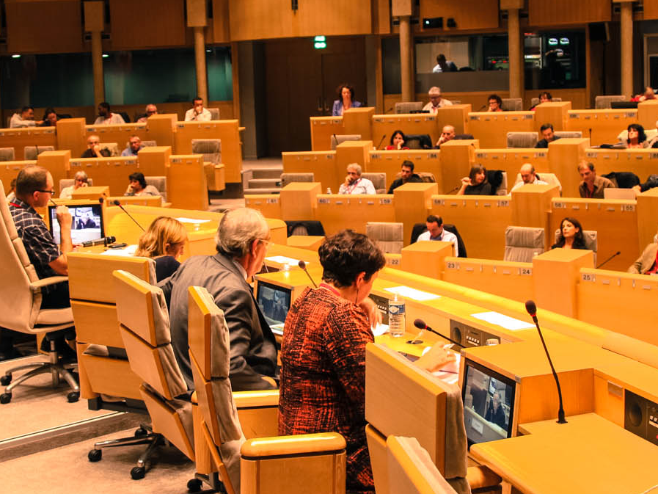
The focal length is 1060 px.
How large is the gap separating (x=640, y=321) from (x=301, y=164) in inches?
271

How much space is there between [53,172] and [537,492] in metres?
10.5

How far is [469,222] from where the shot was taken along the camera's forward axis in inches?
379

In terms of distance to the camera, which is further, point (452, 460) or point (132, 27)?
point (132, 27)

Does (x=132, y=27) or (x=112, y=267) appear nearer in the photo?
(x=112, y=267)

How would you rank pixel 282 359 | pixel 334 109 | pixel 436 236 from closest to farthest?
pixel 282 359, pixel 436 236, pixel 334 109

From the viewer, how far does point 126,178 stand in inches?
516

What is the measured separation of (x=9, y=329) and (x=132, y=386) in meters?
2.00

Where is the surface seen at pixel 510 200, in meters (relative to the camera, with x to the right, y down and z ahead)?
(1.59, -0.42, 9.34)

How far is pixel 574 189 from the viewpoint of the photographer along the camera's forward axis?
1080 cm

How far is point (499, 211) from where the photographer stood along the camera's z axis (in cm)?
940

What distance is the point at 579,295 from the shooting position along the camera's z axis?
6.77 meters

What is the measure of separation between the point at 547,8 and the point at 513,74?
1.19 m

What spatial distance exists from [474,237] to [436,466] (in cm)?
686

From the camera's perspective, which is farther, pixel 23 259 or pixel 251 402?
pixel 23 259

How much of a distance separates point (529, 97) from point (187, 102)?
21.1 ft

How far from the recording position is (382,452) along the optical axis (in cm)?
313

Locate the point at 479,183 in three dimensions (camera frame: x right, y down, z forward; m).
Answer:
(1.44, -0.61, 10.22)

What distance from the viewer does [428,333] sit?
15.0 ft

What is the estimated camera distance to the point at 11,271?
6.11m

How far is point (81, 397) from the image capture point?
6.10m

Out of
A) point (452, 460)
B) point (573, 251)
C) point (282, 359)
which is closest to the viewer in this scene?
point (452, 460)

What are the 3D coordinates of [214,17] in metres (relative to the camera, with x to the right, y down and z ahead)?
(-2.04, -4.08, 18.69)
